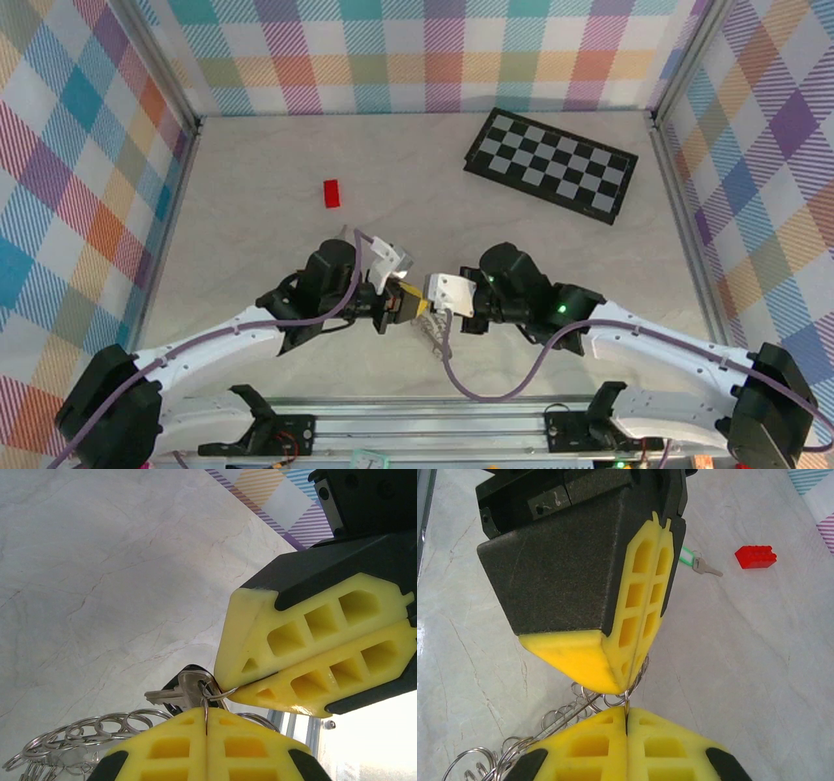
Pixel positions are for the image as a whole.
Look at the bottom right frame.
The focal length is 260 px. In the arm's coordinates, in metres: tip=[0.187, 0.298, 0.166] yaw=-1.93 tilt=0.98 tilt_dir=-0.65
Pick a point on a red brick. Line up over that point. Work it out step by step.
Red brick: at (756, 557)
Spot straight below the gripper: (557, 740)
Error right in the picture ≈ 0.274 m
Error up in the picture ≈ 0.265 m
Picture right, in the arm's axes = (cos(yaw), sin(yaw)) = (cos(-1.93), sin(-1.93)) = (-0.352, -0.936)
Picture up, in the arm's axes = (-sin(yaw), cos(yaw)) = (0.936, -0.352)
Move = error right × picture right + error up × picture up = 0.274 × (-0.352, -0.936) + 0.265 × (0.936, -0.352) = (0.152, -0.350) m
Target = tip + move = (0.187, 0.298) + (0.152, -0.350) = (0.339, -0.052) m
Length of the move = √(0.152² + (-0.350)²) = 0.382 m
Lined up before moving (within 0.02 m)? 0.382 ≥ 0.02, so no
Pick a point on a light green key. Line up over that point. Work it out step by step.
Light green key: at (690, 560)
Spot straight below the gripper: (557, 740)
Error right in the picture ≈ 0.162 m
Error up in the picture ≈ 0.239 m
Picture right, in the arm's axes = (cos(yaw), sin(yaw)) = (cos(-1.93), sin(-1.93)) = (-0.352, -0.936)
Picture up, in the arm's axes = (-sin(yaw), cos(yaw)) = (0.936, -0.352)
Move = error right × picture right + error up × picture up = 0.162 × (-0.352, -0.936) + 0.239 × (0.936, -0.352) = (0.167, -0.236) m
Target = tip + move = (0.187, 0.298) + (0.167, -0.236) = (0.354, 0.062) m
Length of the move = √(0.167² + (-0.236)²) = 0.289 m
Lined up before moving (within 0.02 m)? 0.289 ≥ 0.02, so no
